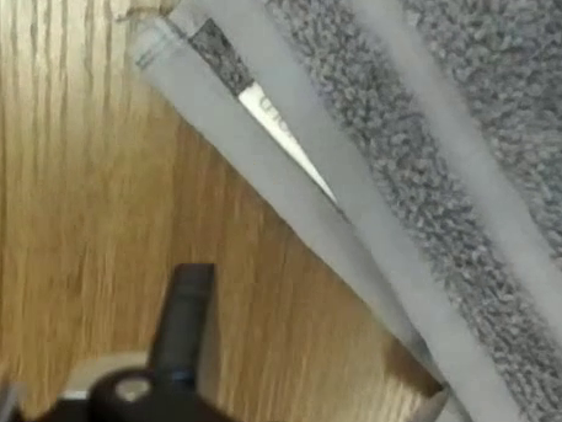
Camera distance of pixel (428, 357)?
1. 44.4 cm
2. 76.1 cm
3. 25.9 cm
3
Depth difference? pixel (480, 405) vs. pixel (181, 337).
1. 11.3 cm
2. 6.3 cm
1
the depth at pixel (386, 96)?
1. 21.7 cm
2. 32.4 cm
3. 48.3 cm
1
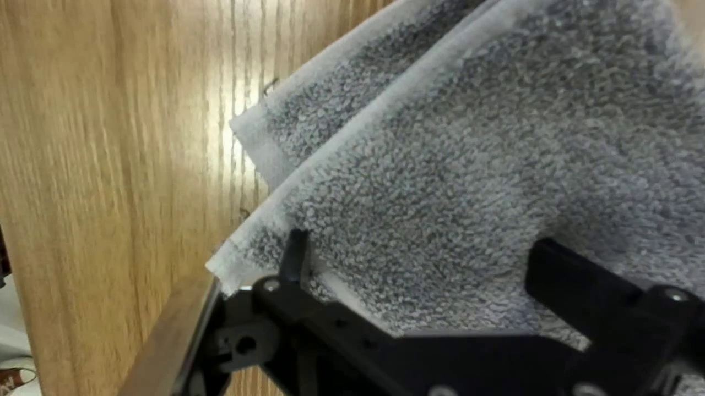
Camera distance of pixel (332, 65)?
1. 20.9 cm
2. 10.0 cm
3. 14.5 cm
3
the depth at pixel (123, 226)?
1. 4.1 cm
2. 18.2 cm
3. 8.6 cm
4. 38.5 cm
2
